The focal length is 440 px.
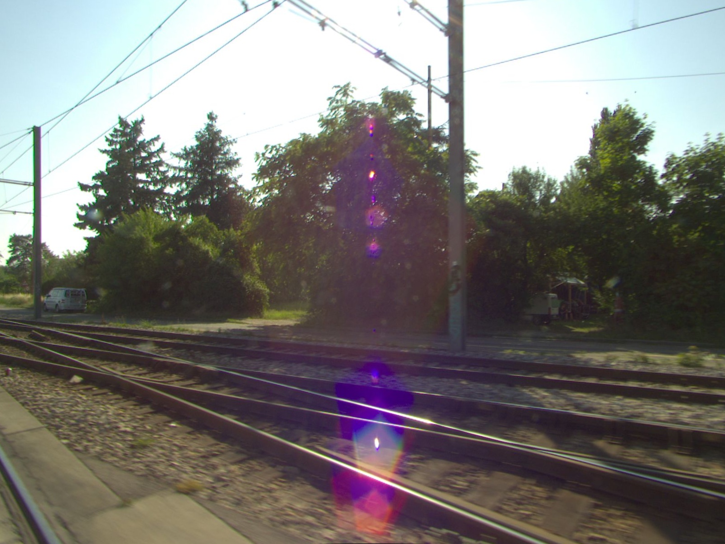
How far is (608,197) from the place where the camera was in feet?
56.5

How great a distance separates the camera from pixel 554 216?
58.4 feet

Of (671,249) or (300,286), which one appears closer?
(671,249)

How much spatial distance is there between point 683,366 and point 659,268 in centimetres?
825

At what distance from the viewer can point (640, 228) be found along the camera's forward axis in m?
15.5

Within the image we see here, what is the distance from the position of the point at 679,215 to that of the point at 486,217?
21.0 feet

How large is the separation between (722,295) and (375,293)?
13332 mm

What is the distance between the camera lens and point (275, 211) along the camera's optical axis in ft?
60.5

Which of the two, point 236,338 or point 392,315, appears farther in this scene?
point 392,315

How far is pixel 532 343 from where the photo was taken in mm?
13866

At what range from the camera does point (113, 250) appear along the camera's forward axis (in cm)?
3065

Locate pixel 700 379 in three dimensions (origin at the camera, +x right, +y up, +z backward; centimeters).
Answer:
(565, -173, -731)

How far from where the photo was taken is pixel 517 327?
18688mm

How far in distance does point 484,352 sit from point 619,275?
30.4 feet

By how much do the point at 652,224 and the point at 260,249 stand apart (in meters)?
17.1

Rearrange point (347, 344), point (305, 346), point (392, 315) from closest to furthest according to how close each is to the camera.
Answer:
point (305, 346) < point (347, 344) < point (392, 315)

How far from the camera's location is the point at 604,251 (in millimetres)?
17318

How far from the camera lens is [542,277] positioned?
22.3 metres

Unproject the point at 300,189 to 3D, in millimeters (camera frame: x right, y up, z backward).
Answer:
(-2480, 3194, -17976)

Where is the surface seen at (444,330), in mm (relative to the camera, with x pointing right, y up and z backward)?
(3216, -2212, -17362)

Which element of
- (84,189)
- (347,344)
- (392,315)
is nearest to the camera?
(347,344)

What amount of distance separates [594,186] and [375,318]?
1052 centimetres

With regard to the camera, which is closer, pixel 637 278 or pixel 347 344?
pixel 347 344
